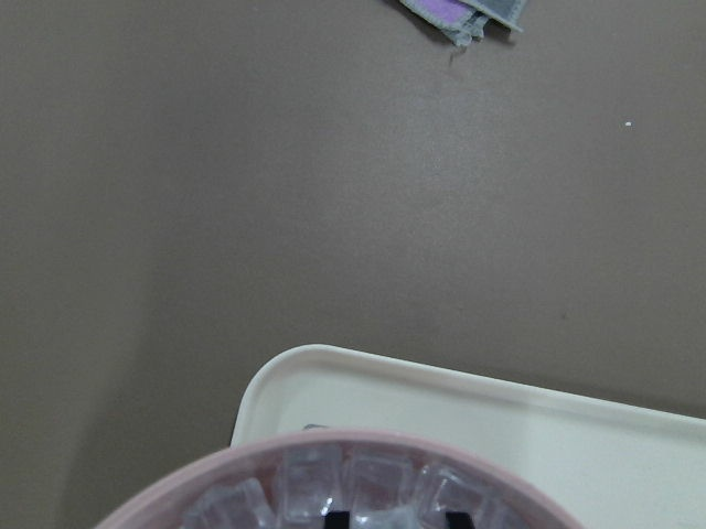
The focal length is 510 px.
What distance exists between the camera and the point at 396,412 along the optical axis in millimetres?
243

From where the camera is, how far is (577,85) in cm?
29.7

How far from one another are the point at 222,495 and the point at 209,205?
147mm

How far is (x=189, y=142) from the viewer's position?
0.892 feet

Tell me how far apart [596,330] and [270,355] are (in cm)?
16.6

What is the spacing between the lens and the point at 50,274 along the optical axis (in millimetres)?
250

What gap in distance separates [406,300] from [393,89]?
0.395 ft

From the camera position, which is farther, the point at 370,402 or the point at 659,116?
the point at 659,116

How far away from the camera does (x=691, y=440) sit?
0.249m

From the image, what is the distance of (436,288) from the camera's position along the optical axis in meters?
0.262

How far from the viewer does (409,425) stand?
0.242 m

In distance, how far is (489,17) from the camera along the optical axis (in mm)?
297

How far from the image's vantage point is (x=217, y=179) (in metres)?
0.268

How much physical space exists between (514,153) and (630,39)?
0.111 meters

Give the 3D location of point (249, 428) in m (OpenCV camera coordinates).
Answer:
(-0.047, 0.075, 0.232)

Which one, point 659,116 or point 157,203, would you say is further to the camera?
point 659,116

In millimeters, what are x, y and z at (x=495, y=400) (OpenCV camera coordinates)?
(69, 67, 248)

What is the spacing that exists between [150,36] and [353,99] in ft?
0.392

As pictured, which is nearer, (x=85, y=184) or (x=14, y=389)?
(x=14, y=389)

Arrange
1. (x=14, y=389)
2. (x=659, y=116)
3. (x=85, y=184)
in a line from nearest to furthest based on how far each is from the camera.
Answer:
(x=14, y=389) → (x=85, y=184) → (x=659, y=116)

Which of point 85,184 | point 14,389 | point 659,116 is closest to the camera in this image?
point 14,389

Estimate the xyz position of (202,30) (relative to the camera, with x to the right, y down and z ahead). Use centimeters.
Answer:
(-8.6, -13.2, 28.9)

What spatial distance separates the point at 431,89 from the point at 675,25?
163 millimetres
